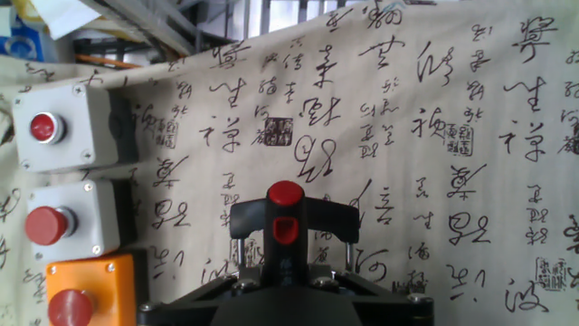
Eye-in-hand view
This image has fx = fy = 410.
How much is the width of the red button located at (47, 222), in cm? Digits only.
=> 3.3
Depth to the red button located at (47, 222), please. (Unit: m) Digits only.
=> 0.357
